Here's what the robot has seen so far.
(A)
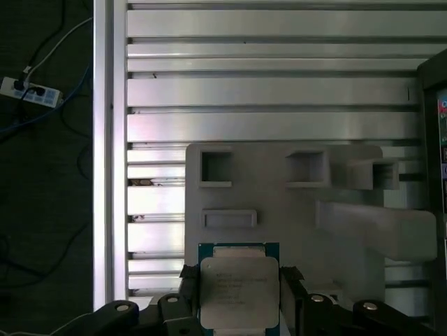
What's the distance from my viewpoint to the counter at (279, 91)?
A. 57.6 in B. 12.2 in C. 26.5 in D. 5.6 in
B.
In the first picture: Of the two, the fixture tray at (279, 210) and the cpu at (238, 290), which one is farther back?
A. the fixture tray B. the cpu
A.
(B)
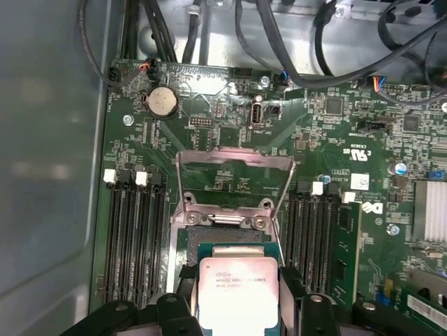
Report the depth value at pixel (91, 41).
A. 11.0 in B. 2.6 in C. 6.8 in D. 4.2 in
C.
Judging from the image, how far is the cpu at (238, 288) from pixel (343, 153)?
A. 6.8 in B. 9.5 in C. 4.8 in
C.
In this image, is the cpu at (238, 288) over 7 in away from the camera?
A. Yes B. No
B.
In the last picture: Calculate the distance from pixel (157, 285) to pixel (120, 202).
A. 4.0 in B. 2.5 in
B.
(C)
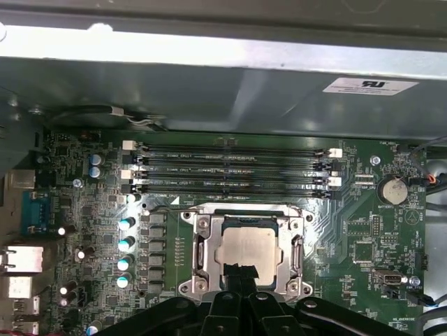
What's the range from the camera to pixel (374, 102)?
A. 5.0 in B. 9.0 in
A.
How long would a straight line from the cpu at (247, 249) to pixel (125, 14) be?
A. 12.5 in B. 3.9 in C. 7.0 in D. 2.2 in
C.
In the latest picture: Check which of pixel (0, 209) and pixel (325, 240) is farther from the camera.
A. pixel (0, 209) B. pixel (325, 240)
B.
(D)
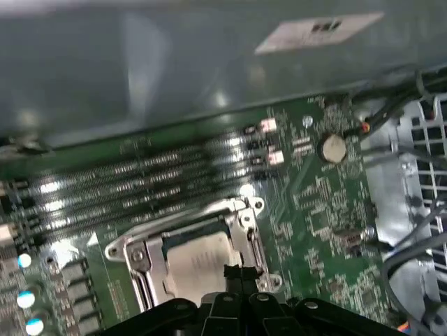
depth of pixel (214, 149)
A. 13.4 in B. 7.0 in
B.
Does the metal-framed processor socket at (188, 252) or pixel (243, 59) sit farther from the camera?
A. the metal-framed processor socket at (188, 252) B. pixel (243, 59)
A.
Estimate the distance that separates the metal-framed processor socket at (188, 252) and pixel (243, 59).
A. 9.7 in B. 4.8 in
B.
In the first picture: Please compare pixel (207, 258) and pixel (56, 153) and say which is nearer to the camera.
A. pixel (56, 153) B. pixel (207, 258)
B.
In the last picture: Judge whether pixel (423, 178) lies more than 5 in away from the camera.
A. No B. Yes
B.
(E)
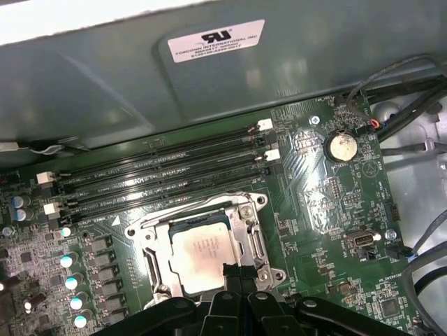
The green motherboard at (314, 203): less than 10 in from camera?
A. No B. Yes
B.
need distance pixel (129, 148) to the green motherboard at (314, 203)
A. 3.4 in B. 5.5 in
B.
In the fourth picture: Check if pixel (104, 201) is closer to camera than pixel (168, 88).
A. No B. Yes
A.
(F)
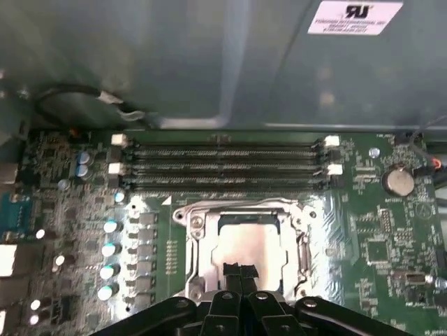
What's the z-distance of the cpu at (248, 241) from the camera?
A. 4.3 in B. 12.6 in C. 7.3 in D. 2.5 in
C.
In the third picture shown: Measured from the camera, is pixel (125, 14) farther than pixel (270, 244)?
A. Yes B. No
B.
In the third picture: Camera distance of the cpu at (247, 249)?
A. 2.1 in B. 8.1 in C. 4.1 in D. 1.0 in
B.
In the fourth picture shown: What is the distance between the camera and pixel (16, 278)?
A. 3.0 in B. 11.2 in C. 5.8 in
C.
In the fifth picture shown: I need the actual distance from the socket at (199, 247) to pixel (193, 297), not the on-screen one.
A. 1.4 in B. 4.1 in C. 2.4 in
A.
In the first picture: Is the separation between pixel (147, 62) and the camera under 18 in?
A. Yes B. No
A.
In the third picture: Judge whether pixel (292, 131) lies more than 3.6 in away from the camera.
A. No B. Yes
B.
